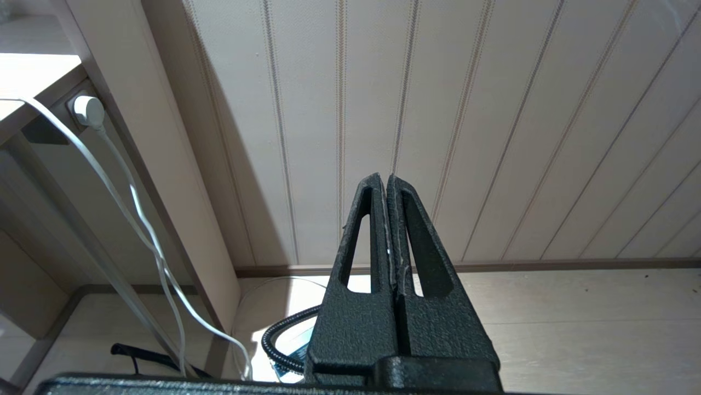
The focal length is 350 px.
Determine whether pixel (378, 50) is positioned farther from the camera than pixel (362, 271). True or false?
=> False.
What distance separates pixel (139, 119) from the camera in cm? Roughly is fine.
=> Close to 56 centimetres.
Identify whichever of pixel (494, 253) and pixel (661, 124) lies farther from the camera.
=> The more distant is pixel (494, 253).
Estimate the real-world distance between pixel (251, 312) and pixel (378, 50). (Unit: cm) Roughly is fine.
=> That's roughly 89 centimetres.
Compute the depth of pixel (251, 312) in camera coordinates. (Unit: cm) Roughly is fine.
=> 115 centimetres.
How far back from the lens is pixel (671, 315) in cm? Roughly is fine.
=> Looks like 107 centimetres.
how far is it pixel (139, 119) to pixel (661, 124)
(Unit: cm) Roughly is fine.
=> Estimated: 102 centimetres.
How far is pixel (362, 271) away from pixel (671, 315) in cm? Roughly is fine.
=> approx 95 centimetres
